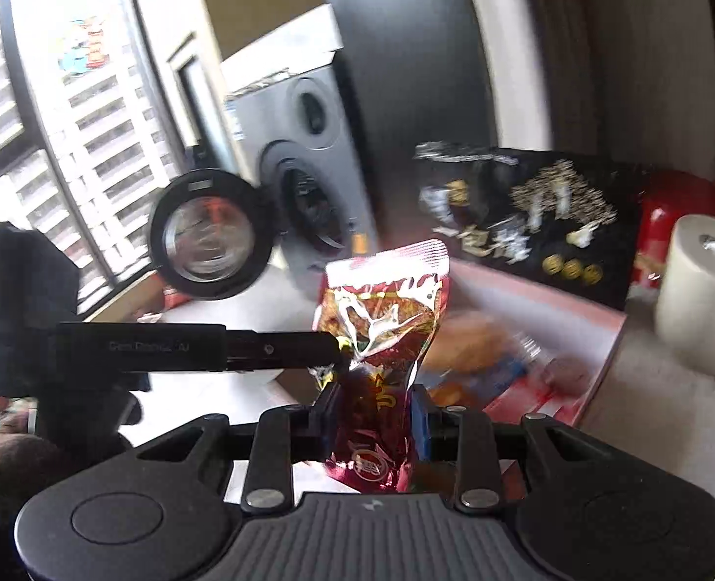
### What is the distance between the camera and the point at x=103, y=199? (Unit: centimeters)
About 157.8 cm from the camera.

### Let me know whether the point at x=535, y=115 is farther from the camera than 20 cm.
Yep

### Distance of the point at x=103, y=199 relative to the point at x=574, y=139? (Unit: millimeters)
About 2057 mm.

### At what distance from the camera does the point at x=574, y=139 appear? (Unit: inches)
Estimated at 19.0 in.

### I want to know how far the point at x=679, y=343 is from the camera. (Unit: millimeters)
About 221 mm from the camera.

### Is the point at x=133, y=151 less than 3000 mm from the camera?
Yep

